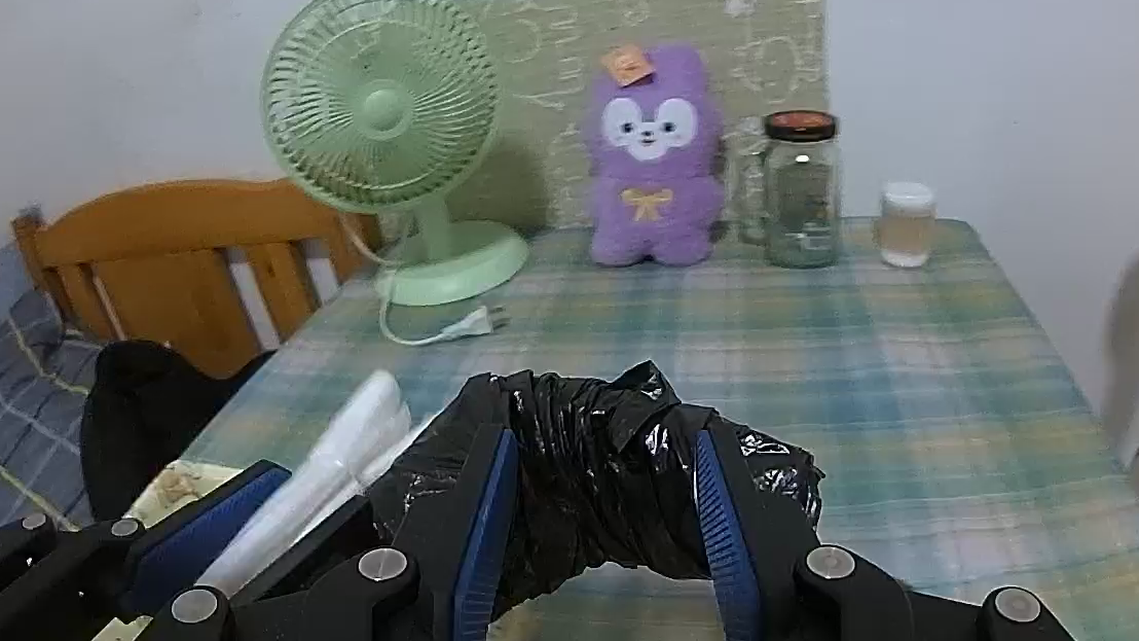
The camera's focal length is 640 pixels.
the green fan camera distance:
486 mm
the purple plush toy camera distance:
604 mm
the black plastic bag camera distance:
127 mm
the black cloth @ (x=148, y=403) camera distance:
735 mm
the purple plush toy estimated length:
217 mm
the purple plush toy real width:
122 mm
